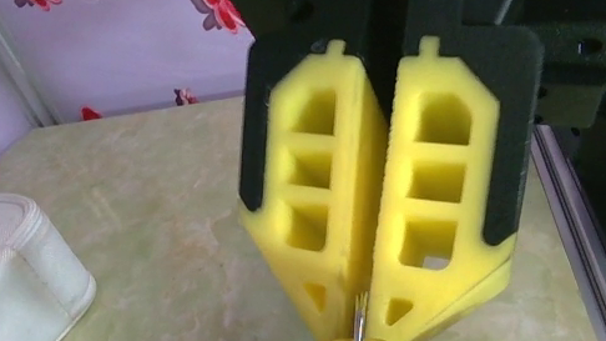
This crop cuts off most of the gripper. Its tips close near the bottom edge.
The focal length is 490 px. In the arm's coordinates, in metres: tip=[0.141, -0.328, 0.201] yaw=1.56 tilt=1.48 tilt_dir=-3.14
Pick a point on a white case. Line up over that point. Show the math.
White case: at (21, 287)
Spot straight below the gripper: (356, 334)
Gap right in the picture: about -0.270 m
Gap up in the picture: about 0.175 m
Picture right, in the arm's axes = (cos(yaw), sin(yaw)) = (cos(1.56), sin(1.56)) = (0.011, 1.000)
Picture up, in the arm's axes = (-sin(yaw), cos(yaw)) = (-1.000, 0.011)
Move = gap right * picture right + gap up * picture up = -0.270 * (0.011, 1.000) + 0.175 * (-1.000, 0.011) = (-0.178, -0.268) m
New position = tip + move = (0.141, -0.328) + (-0.178, -0.268) = (-0.037, -0.596) m
Distance to move = sqrt((-0.178)^2 + (-0.268)^2) = 0.322 m
Lined up already (within 0.02 m)? 0.322 >= 0.02, so no
